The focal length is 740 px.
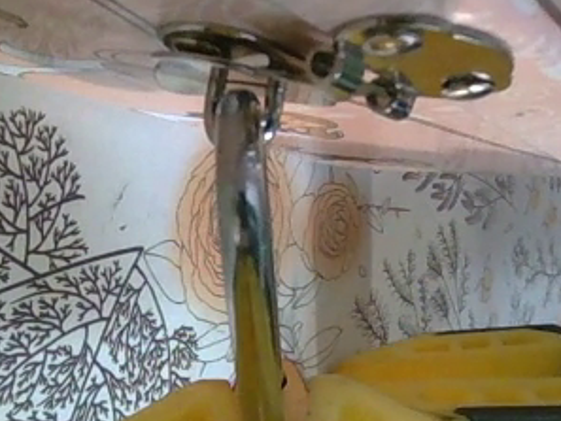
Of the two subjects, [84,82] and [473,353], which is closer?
[84,82]

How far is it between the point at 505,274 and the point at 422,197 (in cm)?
9.1

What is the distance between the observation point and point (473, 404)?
6.31 inches

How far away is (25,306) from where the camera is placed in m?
0.121

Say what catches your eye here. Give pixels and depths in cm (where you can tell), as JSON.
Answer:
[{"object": "clasp", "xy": [410, 57]}, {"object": "padlock", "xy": [246, 265], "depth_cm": 7.7}]

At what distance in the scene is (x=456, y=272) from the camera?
27.0 cm

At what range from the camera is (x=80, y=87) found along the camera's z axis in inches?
4.69

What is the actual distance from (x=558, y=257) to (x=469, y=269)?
0.122m

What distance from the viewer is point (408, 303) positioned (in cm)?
24.0

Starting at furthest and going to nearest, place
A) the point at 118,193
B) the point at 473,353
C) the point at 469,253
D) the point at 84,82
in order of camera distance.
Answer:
the point at 469,253 > the point at 473,353 > the point at 118,193 > the point at 84,82

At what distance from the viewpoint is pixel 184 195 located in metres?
0.151

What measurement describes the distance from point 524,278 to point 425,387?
0.581ft

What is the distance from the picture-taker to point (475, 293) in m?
0.287

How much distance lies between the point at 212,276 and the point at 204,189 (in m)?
0.019

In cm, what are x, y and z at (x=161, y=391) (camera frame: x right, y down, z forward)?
(-2.4, 3.6, 14.9)

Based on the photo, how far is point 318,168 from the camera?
191mm

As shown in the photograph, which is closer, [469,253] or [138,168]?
[138,168]

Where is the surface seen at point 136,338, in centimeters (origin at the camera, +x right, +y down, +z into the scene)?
(-2.7, 2.4, 14.2)
